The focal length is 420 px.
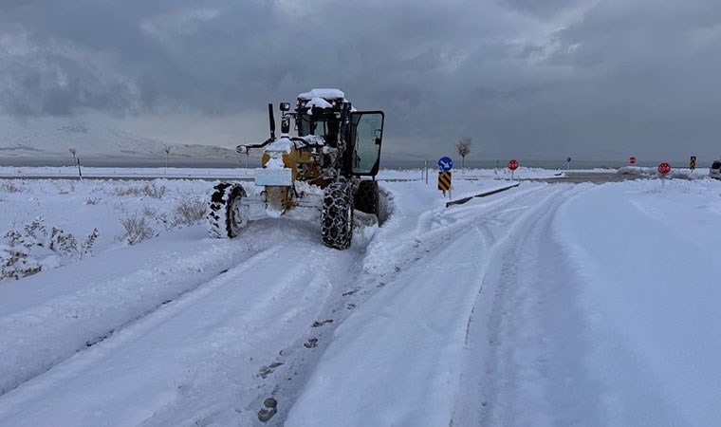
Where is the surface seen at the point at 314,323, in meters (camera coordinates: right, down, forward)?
(-0.47, 1.12, 4.35)

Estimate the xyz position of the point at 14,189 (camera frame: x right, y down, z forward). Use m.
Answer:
(-15.24, -1.07, 18.67)

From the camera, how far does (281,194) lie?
7445 mm

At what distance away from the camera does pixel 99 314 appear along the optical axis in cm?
439

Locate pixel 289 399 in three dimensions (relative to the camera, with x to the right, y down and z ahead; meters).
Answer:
(-0.51, 1.33, 3.03)

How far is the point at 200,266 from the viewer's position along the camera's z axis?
20.2ft

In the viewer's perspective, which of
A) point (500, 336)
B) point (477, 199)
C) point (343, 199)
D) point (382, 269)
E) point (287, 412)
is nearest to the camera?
point (287, 412)

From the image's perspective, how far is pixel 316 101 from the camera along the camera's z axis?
9875 millimetres

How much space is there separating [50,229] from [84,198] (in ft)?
21.7

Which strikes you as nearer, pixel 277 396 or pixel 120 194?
pixel 277 396

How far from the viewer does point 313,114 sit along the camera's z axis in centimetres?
1002

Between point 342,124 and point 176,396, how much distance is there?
750 cm

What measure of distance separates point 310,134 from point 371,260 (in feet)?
15.9

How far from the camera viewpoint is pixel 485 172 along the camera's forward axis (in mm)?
46562

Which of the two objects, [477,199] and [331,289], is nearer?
[331,289]

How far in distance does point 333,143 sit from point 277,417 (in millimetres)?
7894

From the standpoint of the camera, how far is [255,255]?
21.7ft

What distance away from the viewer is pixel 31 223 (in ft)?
31.6

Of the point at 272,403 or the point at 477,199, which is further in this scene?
the point at 477,199

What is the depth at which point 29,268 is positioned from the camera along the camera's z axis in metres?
6.33

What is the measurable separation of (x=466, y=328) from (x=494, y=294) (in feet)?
4.09

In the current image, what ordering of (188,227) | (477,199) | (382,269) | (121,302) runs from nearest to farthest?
(121,302)
(382,269)
(188,227)
(477,199)

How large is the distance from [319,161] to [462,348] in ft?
20.5
